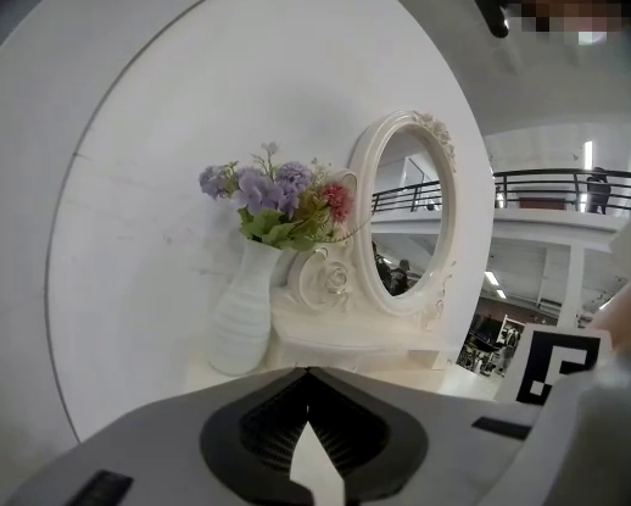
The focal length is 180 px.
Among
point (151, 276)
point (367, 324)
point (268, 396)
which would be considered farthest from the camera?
point (367, 324)

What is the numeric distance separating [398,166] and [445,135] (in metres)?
0.264

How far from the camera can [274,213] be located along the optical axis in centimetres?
22.3

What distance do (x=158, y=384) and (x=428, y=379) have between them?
70.0 cm

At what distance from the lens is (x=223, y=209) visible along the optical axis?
328mm

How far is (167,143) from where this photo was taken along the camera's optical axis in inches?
10.56

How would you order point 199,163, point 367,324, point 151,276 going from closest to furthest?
point 151,276 < point 199,163 < point 367,324

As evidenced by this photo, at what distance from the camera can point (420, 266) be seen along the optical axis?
64.6 centimetres

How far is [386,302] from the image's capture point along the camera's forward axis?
483 millimetres

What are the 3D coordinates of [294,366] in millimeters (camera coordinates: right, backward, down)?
(-32, -248, 173)

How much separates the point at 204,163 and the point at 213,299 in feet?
0.866

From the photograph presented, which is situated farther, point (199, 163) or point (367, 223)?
point (367, 223)

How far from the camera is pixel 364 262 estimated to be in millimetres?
432

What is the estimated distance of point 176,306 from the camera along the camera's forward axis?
28.8 centimetres

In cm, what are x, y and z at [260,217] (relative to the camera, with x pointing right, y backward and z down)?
(-6.7, -21.9, -4.4)

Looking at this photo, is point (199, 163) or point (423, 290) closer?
point (199, 163)

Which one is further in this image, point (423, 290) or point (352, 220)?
point (423, 290)

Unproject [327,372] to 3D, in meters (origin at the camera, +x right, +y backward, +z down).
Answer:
(0.007, -0.091, 0.067)

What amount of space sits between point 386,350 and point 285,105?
58.1 cm

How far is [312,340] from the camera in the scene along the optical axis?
0.842 feet

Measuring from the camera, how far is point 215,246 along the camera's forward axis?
0.324 m

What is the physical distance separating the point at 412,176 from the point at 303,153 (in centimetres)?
42.6

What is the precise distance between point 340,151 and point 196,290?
17.76 inches
